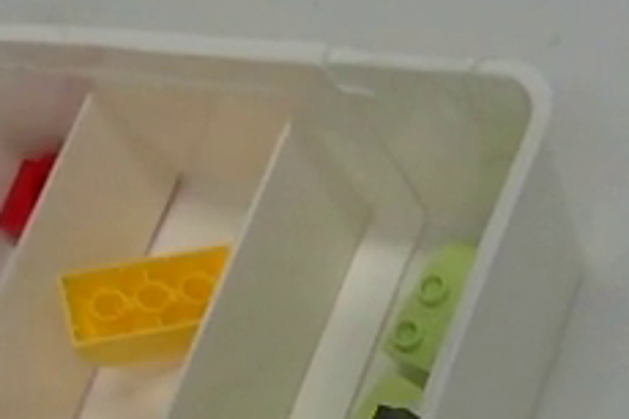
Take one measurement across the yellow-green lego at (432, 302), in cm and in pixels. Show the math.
Actual span ≈ 4.1 cm
Endpoints: (403, 363), (461, 245)
Span in pixels = √((461 − 403)² + (363 − 245)²) = 131 px
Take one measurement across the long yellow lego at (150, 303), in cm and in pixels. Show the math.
Actual span ≈ 3.7 cm
Endpoints: (143, 258), (160, 361)
Span in pixels = √((160 − 143)² + (361 − 258)²) = 104 px
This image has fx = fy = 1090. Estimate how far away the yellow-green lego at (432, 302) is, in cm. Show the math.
Depth = focal length × actual span / span in pixels = 1090 × 4.1 / 131 = 34.1 cm
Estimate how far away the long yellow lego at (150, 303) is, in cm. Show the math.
Depth = focal length × actual span / span in pixels = 1090 × 3.7 / 104 = 38.8 cm
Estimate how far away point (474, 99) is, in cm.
28.1
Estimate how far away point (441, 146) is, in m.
0.310
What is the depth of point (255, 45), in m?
0.312
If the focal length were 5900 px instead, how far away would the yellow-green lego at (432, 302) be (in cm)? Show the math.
Depth = focal length × actual span / span in pixels = 5900 × 4.1 / 131 = 184.7 cm
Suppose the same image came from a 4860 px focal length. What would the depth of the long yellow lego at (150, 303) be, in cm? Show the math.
Depth = focal length × actual span / span in pixels = 4860 × 3.7 / 104 = 172.9 cm
